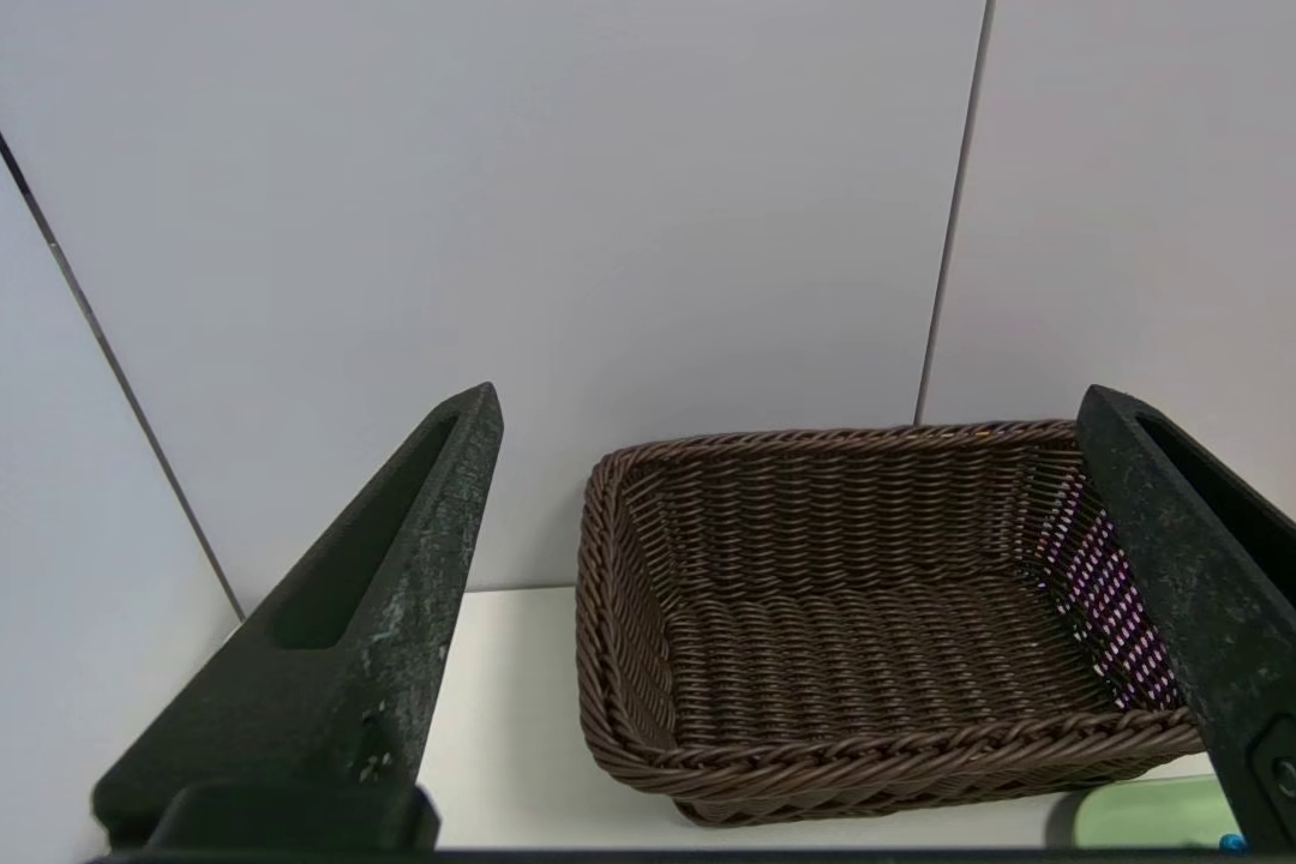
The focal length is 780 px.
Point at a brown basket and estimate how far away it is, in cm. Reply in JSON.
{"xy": [868, 643], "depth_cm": 43.3}
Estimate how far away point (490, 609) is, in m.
0.469
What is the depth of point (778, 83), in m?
0.334
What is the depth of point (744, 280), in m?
0.384
